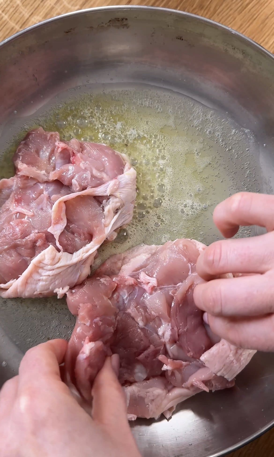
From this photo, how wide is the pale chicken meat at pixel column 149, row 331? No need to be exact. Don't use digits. one hundred twelve millimetres
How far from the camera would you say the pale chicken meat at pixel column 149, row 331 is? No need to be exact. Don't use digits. two hundred sixty-three millimetres
